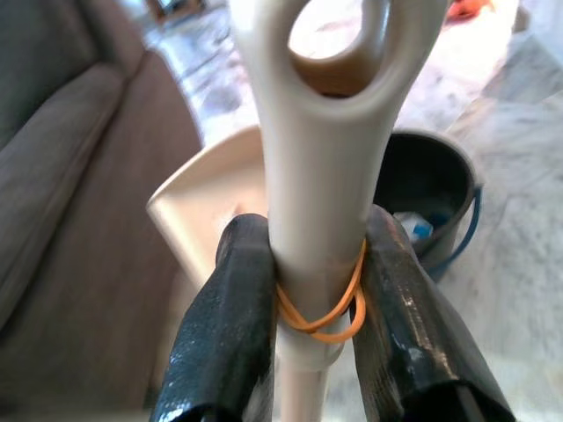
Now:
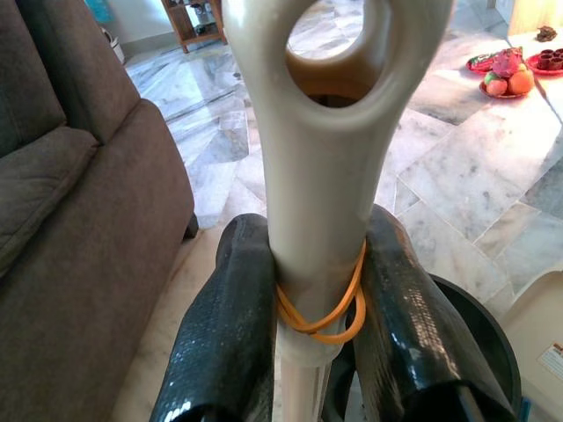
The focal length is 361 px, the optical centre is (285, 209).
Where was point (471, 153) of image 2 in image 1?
[435, 70]
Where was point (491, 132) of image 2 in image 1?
[450, 51]
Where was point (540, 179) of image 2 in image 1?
[493, 79]
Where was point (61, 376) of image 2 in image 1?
[133, 253]
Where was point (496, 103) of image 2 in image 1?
[452, 27]
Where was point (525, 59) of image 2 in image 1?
out of view
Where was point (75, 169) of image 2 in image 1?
[114, 96]
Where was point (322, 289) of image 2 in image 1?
on the gripper
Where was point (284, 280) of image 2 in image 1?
on the gripper
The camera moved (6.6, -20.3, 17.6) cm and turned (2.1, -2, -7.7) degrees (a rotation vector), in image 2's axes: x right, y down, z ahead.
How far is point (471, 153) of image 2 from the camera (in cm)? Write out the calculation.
In image 1: (435, 70)
Lens distortion: small
With the camera's turn undone = (435, 70) rotated by (-2.1, 2, 7.7) degrees = (465, 105)
Disparity in y = 105 - 153 = -48 px
Pixels from centre = 105 - 209 = -104 px
Depth = (focal length * move down - pixels from centre * move ahead) / disparity = (361 * (-20.3) - (-104) * 17.6) / (-48) = (-7328.3 - (-1830.4)) / (-48) = -5497.9 / (-48) = 114.5 cm
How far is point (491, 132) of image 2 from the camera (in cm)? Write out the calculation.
In image 1: (450, 51)
Lens distortion: small
With the camera's turn undone = (450, 51) rotated by (-2.1, 2, 7.7) degrees = (482, 88)
Disparity in y = 88 - 132 = -44 px
Pixels from centre = 88 - 209 = -121 px
Depth = (focal length * move down - pixels from centre * move ahead) / disparity = (361 * (-20.3) - (-121) * 17.6) / (-44) = (-7328.3 - (-2129.6)) / (-44) = -5198.7 / (-44) = 118.2 cm
